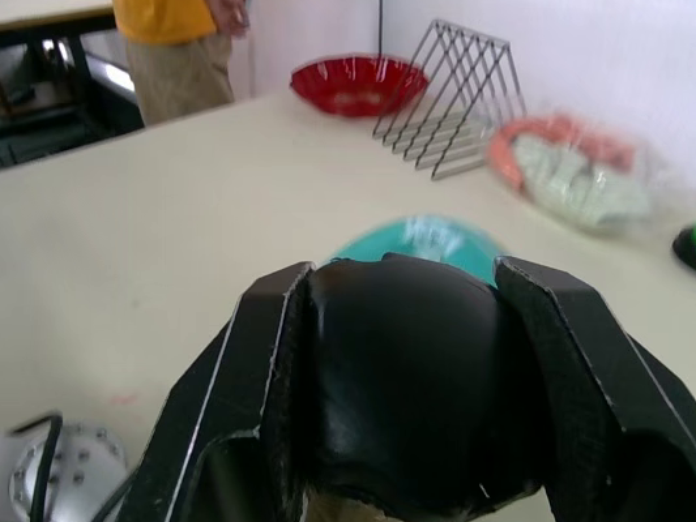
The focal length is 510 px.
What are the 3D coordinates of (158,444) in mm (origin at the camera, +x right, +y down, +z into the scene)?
(-22, 21, 59)

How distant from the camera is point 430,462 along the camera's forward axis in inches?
2.57

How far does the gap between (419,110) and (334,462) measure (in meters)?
0.824

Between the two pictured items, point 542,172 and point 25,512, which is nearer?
point 25,512

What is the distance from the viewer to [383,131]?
780 mm

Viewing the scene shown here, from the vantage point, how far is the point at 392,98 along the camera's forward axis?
804 mm

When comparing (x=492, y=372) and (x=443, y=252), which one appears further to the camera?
(x=443, y=252)

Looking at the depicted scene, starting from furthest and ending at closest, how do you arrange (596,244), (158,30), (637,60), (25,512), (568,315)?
(158,30) → (637,60) → (596,244) → (25,512) → (568,315)

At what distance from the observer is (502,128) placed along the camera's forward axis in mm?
659

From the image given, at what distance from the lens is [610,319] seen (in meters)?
0.067

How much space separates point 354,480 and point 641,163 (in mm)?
647

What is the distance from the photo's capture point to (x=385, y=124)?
0.795 m

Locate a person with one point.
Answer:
(179, 16)

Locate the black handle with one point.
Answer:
[393,379]

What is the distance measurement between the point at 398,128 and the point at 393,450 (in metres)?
0.754

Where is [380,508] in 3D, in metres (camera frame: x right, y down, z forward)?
(0.004, 0.033, 0.067)

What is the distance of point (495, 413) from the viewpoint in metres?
0.069

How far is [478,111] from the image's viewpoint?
81.1 cm

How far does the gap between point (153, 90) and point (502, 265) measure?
48.54 inches
